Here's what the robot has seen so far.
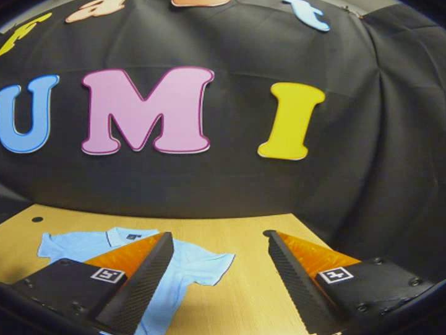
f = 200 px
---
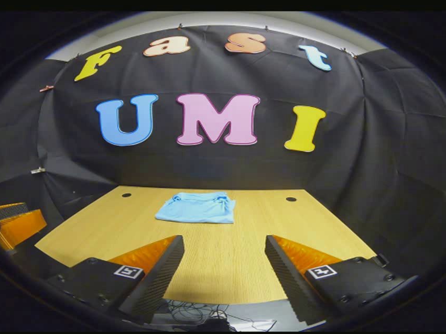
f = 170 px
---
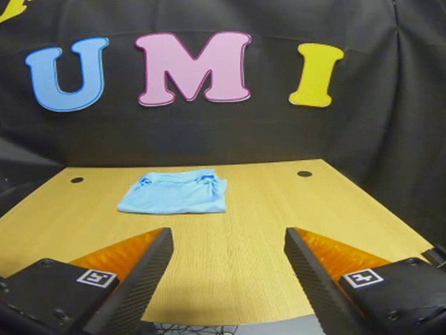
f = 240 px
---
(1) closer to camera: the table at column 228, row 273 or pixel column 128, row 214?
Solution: Of the table at column 228, row 273 and pixel column 128, row 214, the shallower in depth is the table at column 228, row 273.
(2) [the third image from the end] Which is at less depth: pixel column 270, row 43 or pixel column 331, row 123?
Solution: Depth-wise, of pixel column 270, row 43 and pixel column 331, row 123, the nearer is pixel column 270, row 43.
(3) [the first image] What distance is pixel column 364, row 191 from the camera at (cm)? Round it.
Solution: The estimated depth of pixel column 364, row 191 from the camera is 65 centimetres.
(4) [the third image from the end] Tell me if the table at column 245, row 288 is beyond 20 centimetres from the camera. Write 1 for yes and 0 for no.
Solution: 1
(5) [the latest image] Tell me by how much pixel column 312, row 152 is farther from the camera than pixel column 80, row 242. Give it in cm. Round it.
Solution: Taking pixel column 80, row 242 as the reference, pixel column 312, row 152 is farther away by 25 centimetres.
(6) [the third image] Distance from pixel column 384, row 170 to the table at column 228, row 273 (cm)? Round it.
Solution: Taking depth into account, the table at column 228, row 273 and pixel column 384, row 170 are 51 centimetres apart.
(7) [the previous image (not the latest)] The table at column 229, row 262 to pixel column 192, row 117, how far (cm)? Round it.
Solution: As the crow flies, the table at column 229, row 262 to pixel column 192, row 117 is 37 centimetres.
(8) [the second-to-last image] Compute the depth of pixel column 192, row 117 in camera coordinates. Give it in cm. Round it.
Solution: The scene depth at pixel column 192, row 117 is 40 centimetres.
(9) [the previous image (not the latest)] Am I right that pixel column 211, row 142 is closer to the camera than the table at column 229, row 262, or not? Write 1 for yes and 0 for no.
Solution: 0
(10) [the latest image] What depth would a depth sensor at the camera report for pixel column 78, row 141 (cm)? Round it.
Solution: Along the camera's viewing axis, pixel column 78, row 141 is 43 centimetres out.
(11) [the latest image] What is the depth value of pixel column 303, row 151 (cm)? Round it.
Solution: The camera sees pixel column 303, row 151 at a depth of 51 centimetres.
